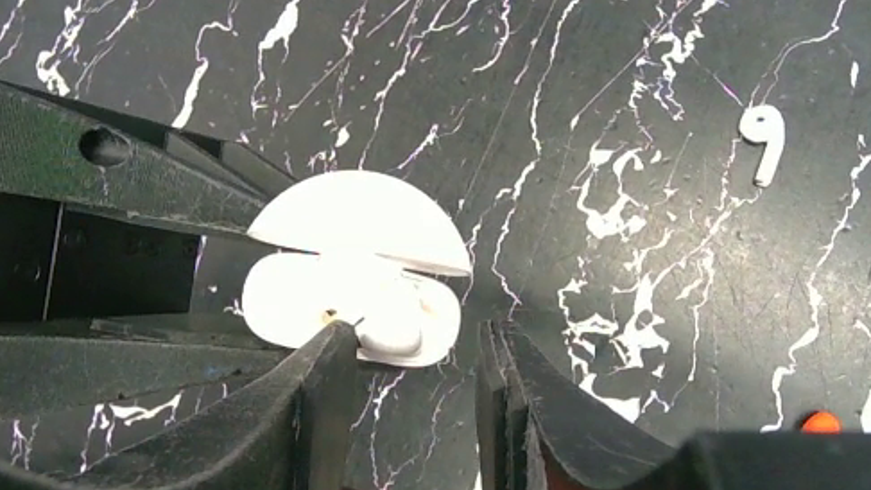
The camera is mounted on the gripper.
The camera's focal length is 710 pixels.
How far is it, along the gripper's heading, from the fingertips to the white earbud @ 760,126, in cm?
14.3 centimeters from the fingertips.
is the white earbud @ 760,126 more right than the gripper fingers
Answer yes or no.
Yes
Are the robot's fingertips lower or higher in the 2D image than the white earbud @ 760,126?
The robot's fingertips are lower in the 2D image.
